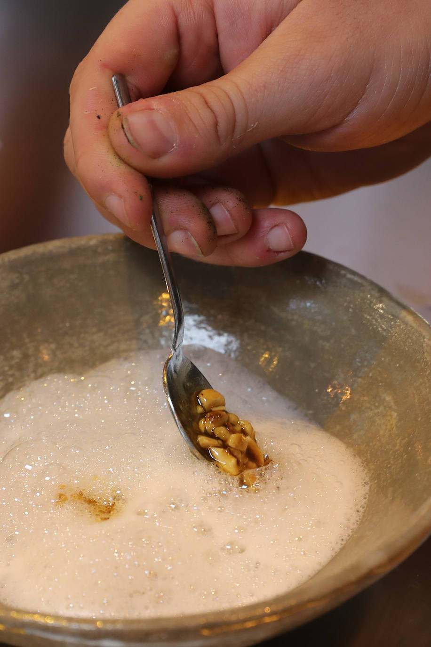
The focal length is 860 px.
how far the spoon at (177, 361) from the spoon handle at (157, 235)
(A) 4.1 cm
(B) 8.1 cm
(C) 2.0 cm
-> A
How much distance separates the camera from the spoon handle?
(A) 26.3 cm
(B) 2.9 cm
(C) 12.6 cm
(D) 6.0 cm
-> A
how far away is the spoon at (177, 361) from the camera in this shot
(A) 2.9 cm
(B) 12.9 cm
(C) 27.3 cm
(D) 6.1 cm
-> C
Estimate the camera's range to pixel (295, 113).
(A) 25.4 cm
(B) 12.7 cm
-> A
